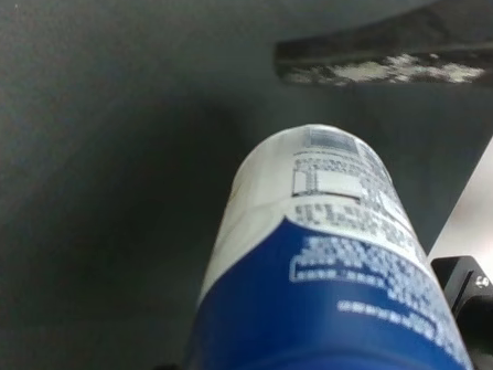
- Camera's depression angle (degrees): 52
